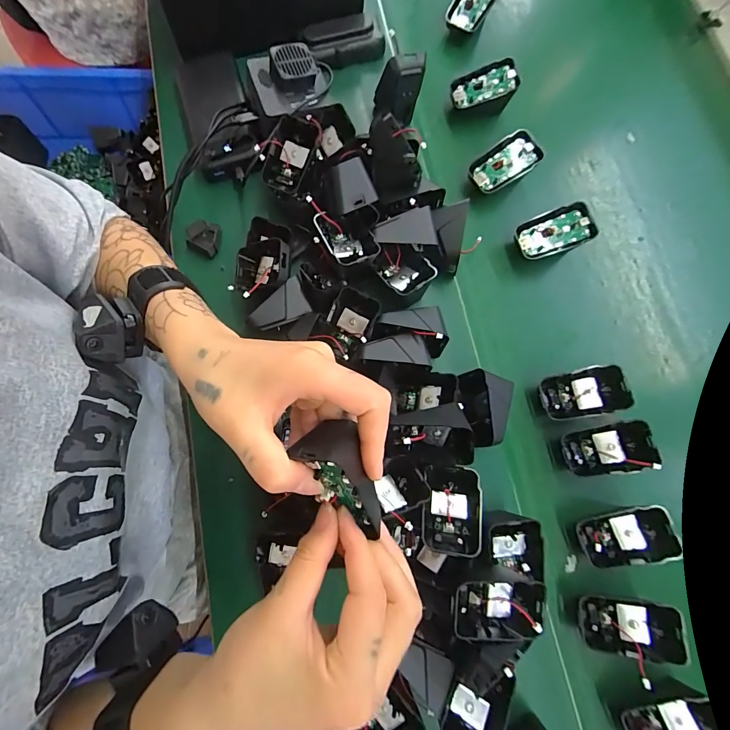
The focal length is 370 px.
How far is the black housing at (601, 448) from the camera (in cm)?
34.2
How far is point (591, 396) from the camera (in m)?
0.330
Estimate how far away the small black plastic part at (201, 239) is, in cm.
40.6
